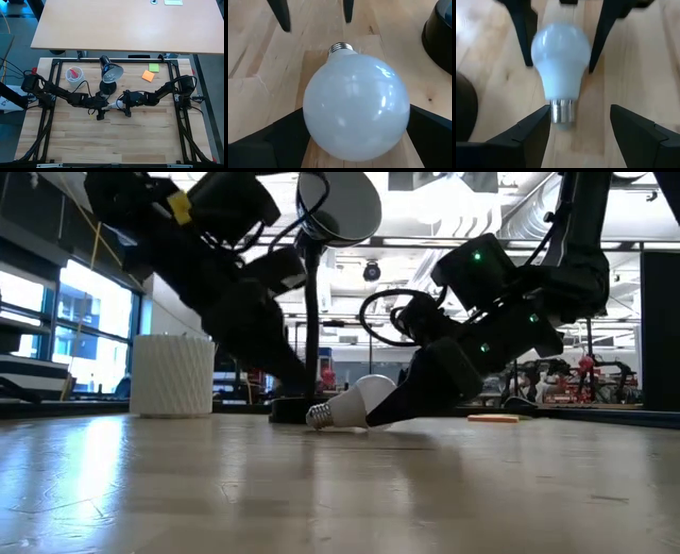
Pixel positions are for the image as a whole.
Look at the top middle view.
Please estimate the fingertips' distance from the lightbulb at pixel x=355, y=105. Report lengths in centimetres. around 4.2 cm
